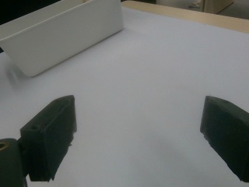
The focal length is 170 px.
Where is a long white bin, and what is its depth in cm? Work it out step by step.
Location: (60, 35)
Endpoints: (8, 54), (120, 8)
Size in pixels = √((120 - 8)² + (54 - 8)²) = 121 px
Actual size ≈ 25.9 cm
Depth = focal length · actual size / size in pixels = 170 · 25.9 / 121 = 36.4 cm
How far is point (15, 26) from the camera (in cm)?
36.9
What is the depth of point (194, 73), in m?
0.274
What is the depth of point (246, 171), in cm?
6.8
